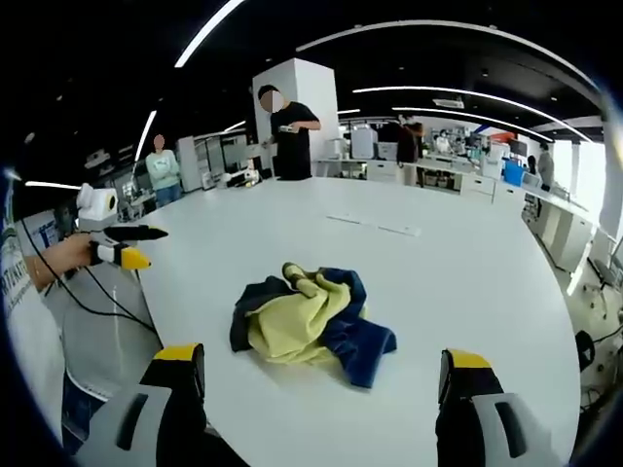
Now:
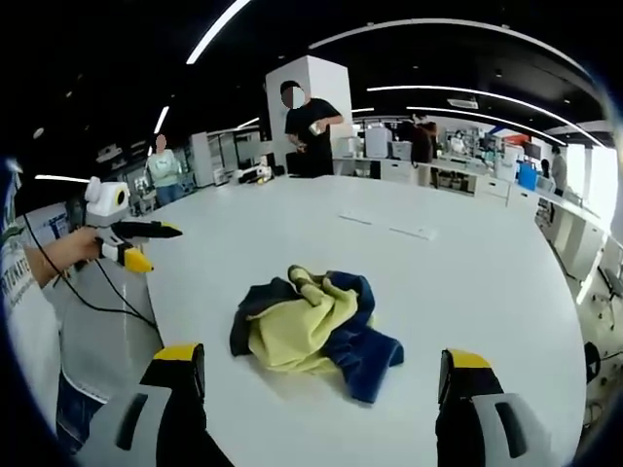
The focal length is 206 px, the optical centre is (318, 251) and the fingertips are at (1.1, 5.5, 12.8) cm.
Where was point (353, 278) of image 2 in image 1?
[345, 273]
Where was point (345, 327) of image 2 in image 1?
[339, 317]
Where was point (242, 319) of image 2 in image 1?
[241, 316]
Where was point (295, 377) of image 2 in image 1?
[294, 368]
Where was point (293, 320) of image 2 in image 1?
[290, 313]
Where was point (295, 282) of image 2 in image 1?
[290, 279]
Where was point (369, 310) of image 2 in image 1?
[361, 302]
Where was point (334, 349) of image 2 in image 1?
[331, 338]
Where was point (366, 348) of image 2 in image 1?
[360, 337]
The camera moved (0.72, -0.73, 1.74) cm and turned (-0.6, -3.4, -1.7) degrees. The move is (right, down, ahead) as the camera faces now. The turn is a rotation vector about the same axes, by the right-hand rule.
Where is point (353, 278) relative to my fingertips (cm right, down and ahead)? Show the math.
Same point in image 1: (345, 273)
Lens distortion: small
With the camera's turn undone = (345, 273) rotated by (0.6, 3.4, 1.7) degrees = (357, 272)
Shift in y = 272 - 278 = -6 px, too small to triangulate
Depth by eye ~ 28.0 cm
Right of the camera = (x - centre x) * depth / focal length = (353 - 318) * 28.0 / 206 = 4.8 cm
Down from the camera = (y - centre y) * depth / focal length = (278 - 251) * 28.0 / 206 = 3.7 cm
From the fingertips = (right, down, depth) - fingertips = (4.8, 3.7, 28.0) - (1.1, 5.5, 12.8) = (3.7, -1.8, 15.2) cm
Would the fingertips close on that exact spot? no
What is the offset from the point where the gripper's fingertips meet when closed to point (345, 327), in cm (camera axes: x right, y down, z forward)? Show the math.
Same point in image 1: (339, 317)
Lens distortion: too large to triangulate
Depth by eye ~ 22.0 cm
Right of the camera ~ 3.0 cm
Down from the camera ~ 8.5 cm
From the fingertips = (right, down, depth) - fingertips = (3.0, 8.5, 22.0) - (1.1, 5.5, 12.8) = (1.9, 3.0, 9.2) cm
Would the fingertips close on that exact spot? no
